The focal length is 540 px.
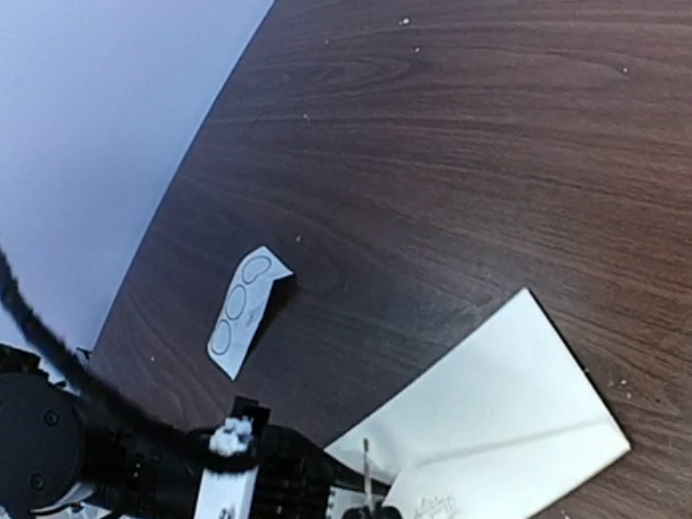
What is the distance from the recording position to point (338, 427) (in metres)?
0.354

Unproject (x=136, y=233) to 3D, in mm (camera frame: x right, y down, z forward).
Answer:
(-322, -38, 793)

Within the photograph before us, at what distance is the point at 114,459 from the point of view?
0.243 m

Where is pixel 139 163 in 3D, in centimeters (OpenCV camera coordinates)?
(-31.2, -14.3, 77.1)

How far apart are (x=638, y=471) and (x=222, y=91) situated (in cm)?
71.6

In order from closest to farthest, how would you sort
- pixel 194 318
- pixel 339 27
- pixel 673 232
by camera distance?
pixel 673 232
pixel 194 318
pixel 339 27

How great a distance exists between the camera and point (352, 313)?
0.389m

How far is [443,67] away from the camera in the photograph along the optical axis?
0.426 m

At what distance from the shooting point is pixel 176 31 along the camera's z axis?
2.490 ft

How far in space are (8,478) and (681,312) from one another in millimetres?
307

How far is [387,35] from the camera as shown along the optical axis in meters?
0.508

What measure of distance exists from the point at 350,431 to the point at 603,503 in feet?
0.565

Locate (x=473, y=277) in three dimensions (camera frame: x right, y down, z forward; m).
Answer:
(0.078, 0.011, 0.326)

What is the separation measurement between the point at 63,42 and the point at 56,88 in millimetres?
68

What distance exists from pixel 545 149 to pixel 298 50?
41.2 centimetres

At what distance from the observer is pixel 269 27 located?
73.9cm

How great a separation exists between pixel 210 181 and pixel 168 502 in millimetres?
465

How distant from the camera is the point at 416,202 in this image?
1.270 feet

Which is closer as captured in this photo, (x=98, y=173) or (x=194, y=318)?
(x=194, y=318)

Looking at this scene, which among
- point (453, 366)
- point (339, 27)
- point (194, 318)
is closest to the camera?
point (453, 366)

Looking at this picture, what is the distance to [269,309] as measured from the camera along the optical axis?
1.508 feet

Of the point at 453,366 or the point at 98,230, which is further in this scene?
the point at 98,230

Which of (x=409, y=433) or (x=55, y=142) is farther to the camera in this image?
(x=55, y=142)
